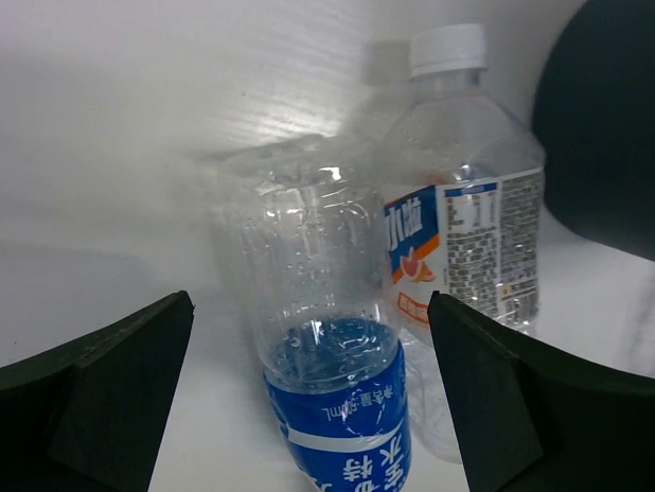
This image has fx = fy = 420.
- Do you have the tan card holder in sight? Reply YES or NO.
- NO.
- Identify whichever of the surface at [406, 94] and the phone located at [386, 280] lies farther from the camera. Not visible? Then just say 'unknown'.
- unknown
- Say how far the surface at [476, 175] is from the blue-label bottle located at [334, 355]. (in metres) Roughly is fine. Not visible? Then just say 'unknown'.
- 0.09 m.
